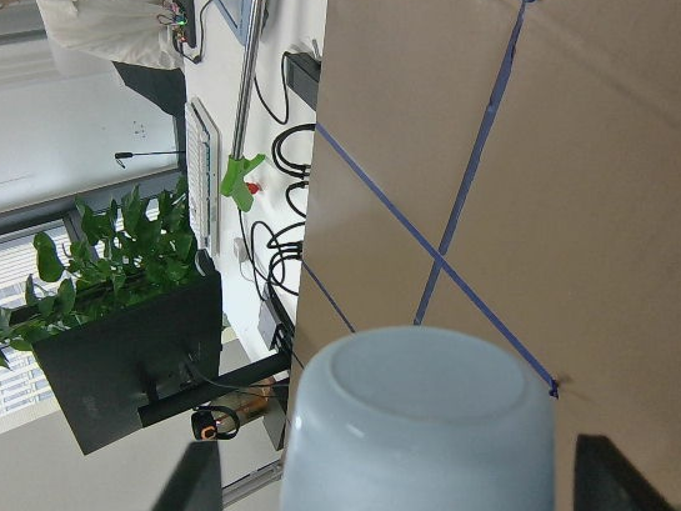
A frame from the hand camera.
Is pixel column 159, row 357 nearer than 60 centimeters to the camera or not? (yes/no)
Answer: no
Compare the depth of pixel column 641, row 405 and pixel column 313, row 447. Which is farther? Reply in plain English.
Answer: Pixel column 641, row 405 is more distant.
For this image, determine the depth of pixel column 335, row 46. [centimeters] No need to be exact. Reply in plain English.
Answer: Somewhere near 59 centimeters.
